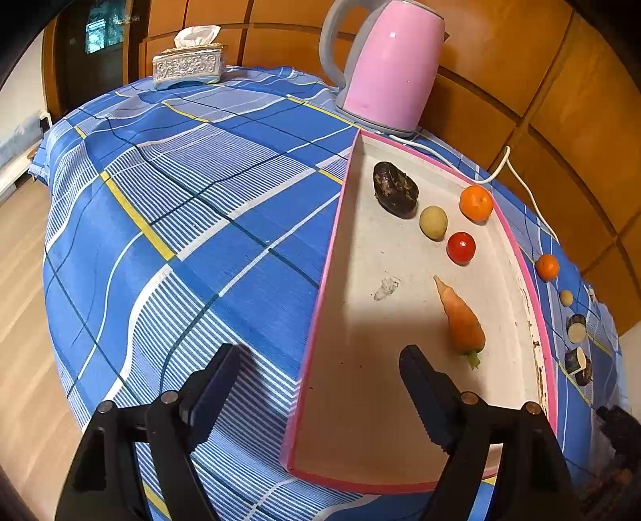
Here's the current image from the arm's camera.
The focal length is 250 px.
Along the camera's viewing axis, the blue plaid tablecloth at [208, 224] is 5.9 inches out.
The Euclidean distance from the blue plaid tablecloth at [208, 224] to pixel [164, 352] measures 3.4 inches.
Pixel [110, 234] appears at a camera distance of 5.2 inches.
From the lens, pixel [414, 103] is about 11.2 inches away.
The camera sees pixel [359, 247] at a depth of 6.6 inches.
